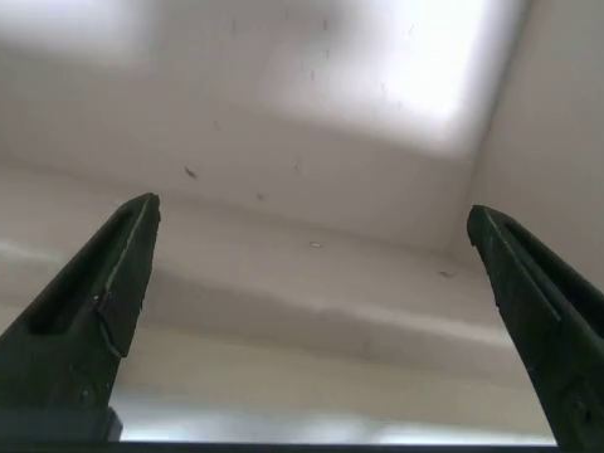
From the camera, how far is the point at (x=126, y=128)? 23.8 cm.
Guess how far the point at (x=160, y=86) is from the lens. 23.7 cm.
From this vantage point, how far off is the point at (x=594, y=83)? 20.2 cm.
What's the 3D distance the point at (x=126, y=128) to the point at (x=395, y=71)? 16.9 cm.
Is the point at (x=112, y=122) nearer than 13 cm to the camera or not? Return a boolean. False
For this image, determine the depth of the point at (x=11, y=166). 22.6 cm.
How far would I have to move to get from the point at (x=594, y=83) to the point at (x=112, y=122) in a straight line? 25.4 cm.
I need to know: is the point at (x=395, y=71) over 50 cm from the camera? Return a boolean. False
